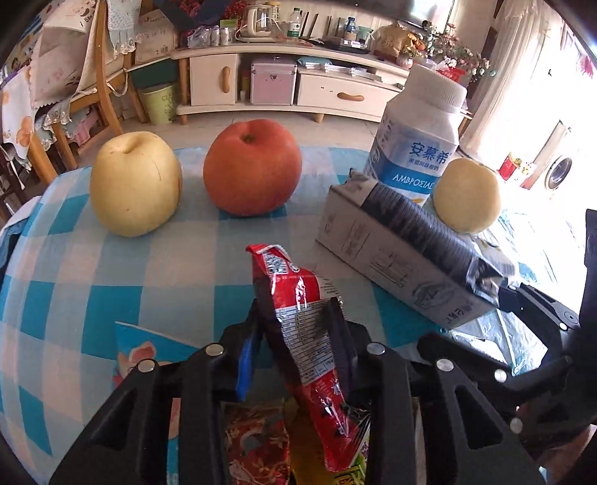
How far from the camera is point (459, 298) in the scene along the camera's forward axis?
112mm

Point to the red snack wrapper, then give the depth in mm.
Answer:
(297, 321), 103 mm

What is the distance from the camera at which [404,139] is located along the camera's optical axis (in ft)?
0.398

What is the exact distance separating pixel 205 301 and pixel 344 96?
3.967 ft

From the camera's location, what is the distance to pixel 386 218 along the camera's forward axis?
0.391 feet

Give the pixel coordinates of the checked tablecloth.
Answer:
(62,299)

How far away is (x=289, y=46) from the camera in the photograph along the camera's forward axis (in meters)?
0.804

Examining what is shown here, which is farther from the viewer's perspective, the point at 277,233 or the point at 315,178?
the point at 315,178

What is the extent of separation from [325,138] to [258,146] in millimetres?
1056

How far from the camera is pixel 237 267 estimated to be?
157mm

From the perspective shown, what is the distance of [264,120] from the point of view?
0.493 ft

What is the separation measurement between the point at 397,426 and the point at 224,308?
0.122m

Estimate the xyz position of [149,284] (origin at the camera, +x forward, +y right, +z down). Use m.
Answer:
(0.139, -0.106, 0.030)

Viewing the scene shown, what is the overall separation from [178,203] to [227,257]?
74 mm

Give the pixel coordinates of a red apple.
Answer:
[251, 167]

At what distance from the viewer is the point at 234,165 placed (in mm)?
141

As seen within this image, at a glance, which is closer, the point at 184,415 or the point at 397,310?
the point at 184,415

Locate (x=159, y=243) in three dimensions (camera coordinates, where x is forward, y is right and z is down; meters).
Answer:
(0.159, -0.109, 0.000)

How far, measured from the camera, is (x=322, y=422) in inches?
3.12
